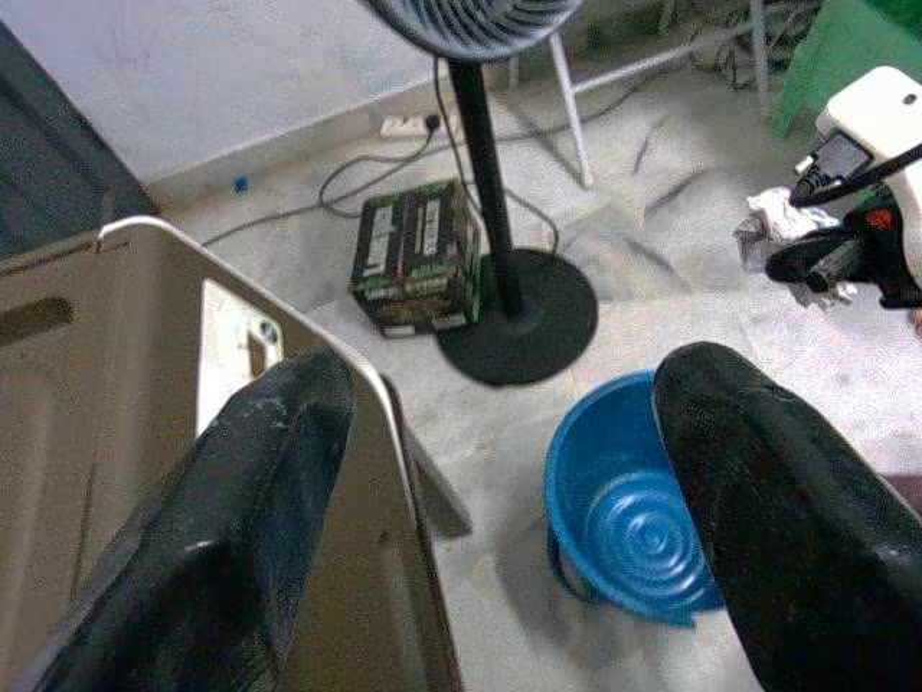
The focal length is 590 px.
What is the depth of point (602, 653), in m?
0.763
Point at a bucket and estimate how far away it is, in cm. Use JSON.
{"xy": [634, 503], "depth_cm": 83.6}
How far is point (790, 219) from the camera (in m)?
0.323
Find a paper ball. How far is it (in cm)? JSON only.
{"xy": [772, 228], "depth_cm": 32.8}
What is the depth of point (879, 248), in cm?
29.9
